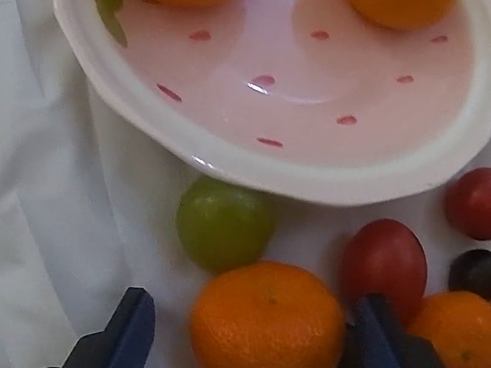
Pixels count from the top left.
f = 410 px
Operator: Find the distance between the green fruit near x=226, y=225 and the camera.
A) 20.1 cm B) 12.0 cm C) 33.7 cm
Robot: B
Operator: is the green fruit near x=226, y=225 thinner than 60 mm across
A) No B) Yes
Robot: B
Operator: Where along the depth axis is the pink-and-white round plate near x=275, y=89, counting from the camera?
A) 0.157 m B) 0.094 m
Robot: A
